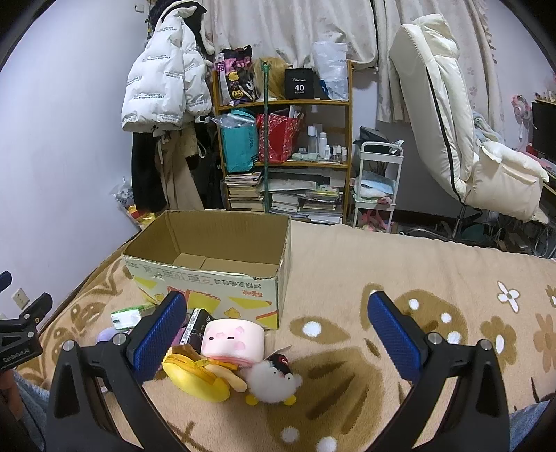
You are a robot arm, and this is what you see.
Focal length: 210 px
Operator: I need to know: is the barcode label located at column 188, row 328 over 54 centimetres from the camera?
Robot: Nope.
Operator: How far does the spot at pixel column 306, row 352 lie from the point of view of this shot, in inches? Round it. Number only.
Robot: 10
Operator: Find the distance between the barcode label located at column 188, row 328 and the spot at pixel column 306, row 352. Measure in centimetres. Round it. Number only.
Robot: 16
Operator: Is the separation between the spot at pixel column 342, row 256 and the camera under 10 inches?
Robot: Nope.
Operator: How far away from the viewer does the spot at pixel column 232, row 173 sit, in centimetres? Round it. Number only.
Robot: 114
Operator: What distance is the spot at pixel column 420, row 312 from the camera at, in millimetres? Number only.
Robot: 282
